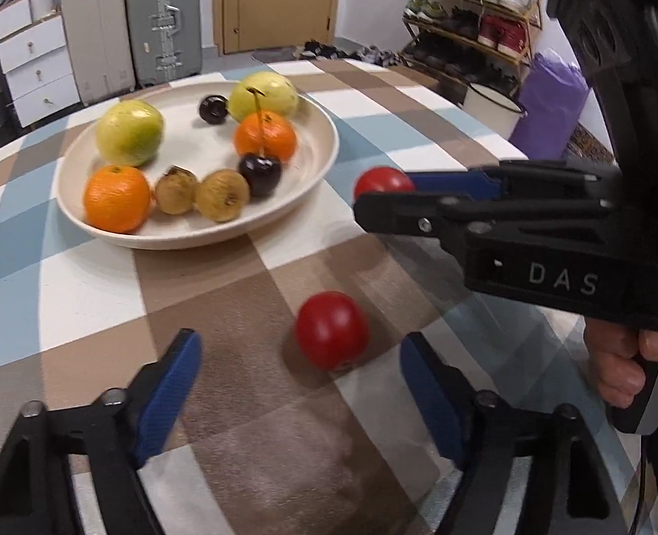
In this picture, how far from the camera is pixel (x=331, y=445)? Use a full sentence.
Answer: The depth of pixel (x=331, y=445) is 10.9cm.
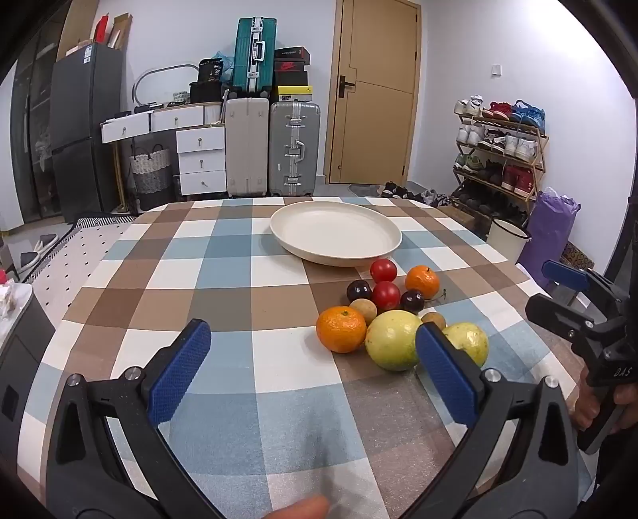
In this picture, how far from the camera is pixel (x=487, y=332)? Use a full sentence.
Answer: The depth of pixel (x=487, y=332) is 21.2cm.
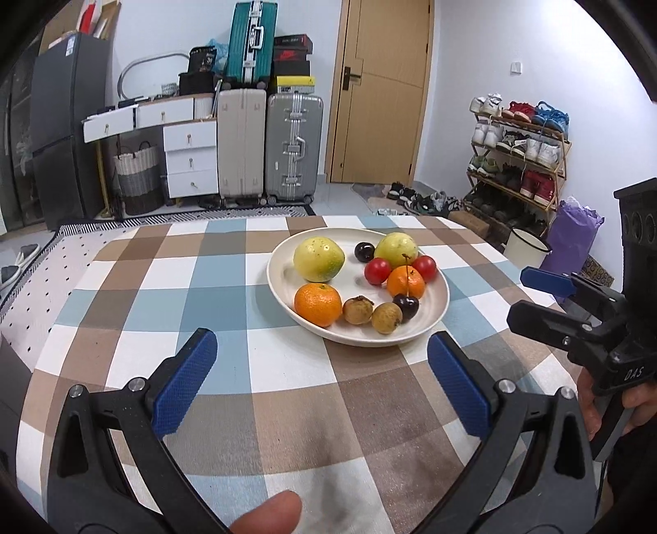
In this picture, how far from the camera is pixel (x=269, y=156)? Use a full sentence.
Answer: The depth of pixel (x=269, y=156) is 145.6cm.
